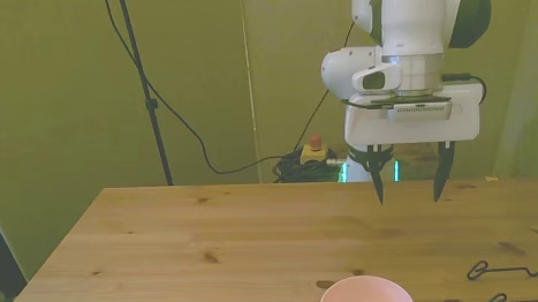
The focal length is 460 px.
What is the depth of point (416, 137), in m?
0.68
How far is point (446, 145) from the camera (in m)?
0.69
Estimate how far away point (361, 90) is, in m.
0.64
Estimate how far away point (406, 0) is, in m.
0.59
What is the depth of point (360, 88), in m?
0.64
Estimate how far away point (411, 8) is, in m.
0.59
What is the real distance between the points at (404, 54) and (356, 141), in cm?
13.8
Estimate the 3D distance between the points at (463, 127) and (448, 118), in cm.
2.7
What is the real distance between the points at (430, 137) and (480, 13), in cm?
19.1
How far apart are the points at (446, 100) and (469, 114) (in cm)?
4.0
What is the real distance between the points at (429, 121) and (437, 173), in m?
0.09
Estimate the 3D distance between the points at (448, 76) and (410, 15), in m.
0.11
